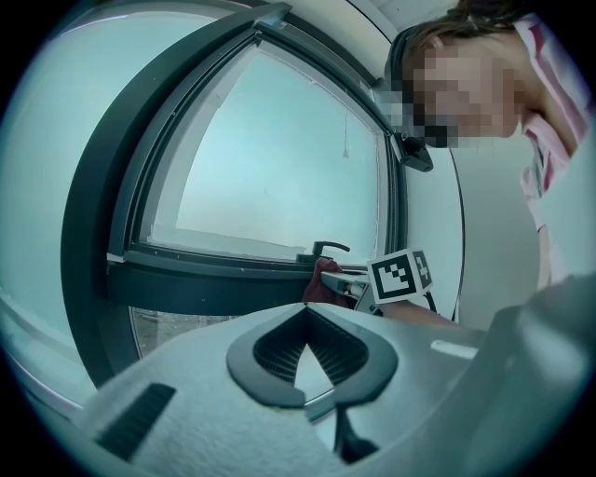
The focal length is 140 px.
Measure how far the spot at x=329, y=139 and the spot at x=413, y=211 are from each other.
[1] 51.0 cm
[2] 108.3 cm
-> 1
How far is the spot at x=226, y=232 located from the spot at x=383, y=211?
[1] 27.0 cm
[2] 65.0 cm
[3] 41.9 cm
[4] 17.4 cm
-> 2
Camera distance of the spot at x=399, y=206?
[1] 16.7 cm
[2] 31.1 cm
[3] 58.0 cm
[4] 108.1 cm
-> 3
